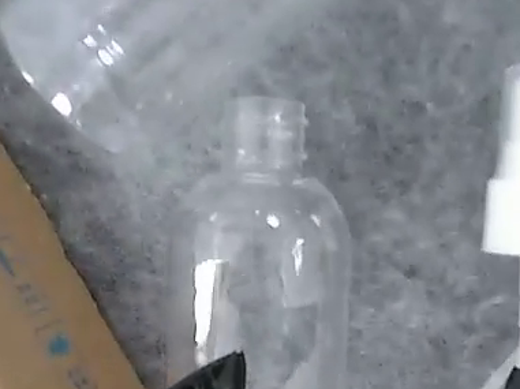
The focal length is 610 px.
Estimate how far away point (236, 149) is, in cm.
15.7
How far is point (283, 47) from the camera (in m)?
0.150
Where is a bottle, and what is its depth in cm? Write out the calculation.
Location: (260, 255)
Opposite edges: (168, 348), (344, 354)
Apparent span = √((344 − 168)² + (354 − 348)²) = 176 px
Real span ≈ 4.9 cm
Depth = focal length × real span / apparent span = 610 × 4.9 / 176 = 17.0 cm
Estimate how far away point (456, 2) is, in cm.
14.3
